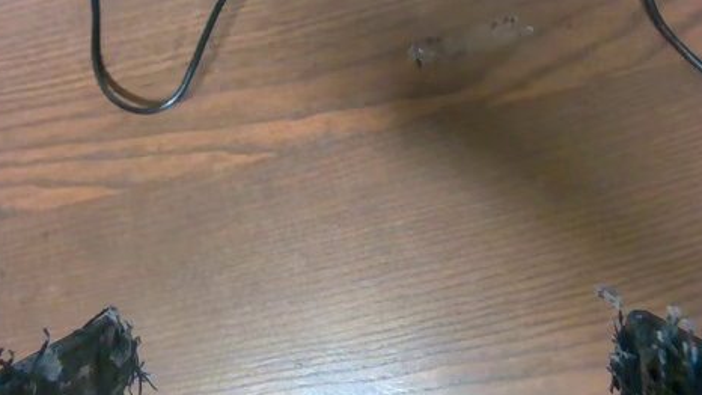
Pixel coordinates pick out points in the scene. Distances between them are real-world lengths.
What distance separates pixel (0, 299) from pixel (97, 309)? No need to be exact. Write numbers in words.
Seven centimetres.

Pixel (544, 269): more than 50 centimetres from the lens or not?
No.

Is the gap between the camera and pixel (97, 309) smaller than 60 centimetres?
Yes.

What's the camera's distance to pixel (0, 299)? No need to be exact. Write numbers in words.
Thirty-two centimetres.

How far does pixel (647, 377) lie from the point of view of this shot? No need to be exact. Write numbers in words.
Eight centimetres.

